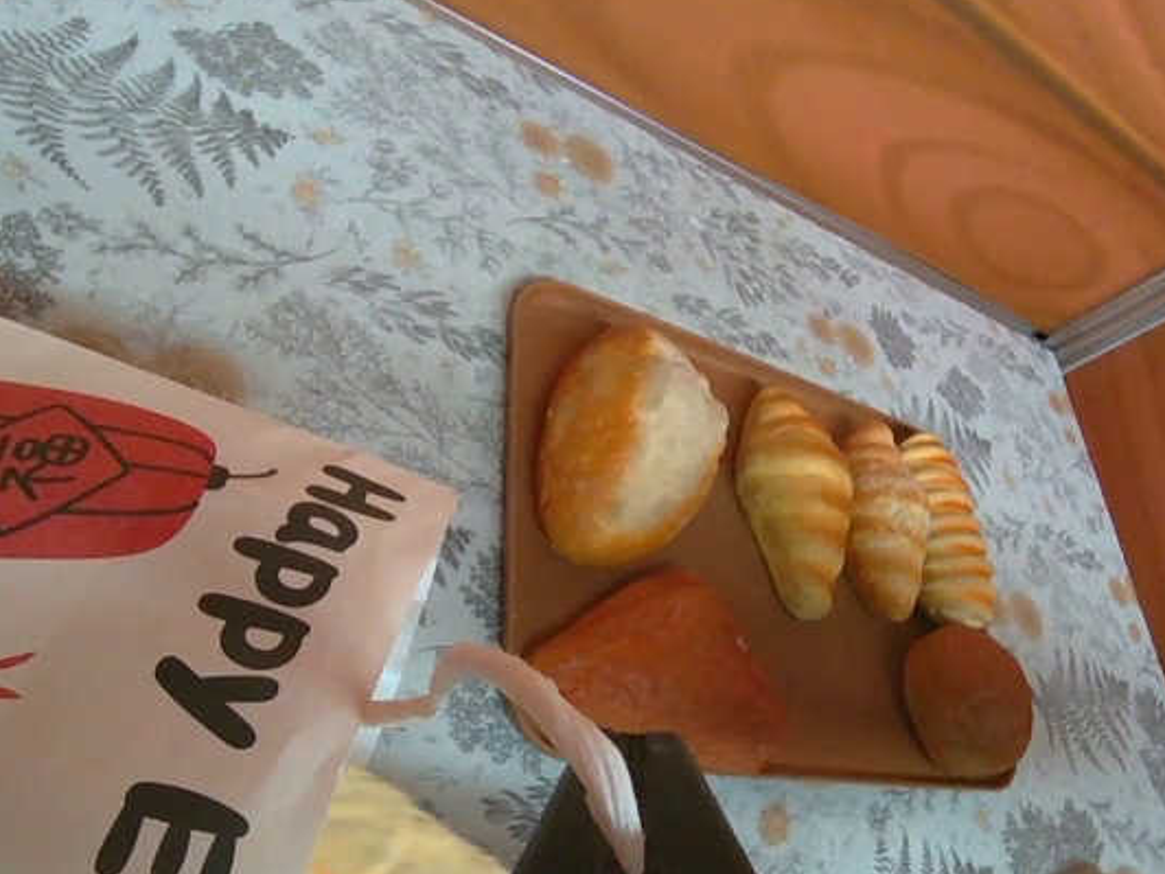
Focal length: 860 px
Which way does the round bun near (966,699) travel if it's shoved outward, away from the photo's middle, right or left?
Right
Which side of the oval loaf, left or right in the image, would need padding to protect it from a sideways knock against the round bun near (966,699)?
Right
If each object's y is its pixel distance from the top edge of the image, which is nearer zero, the reddish bun near (655,658) or the oval loaf?
The oval loaf
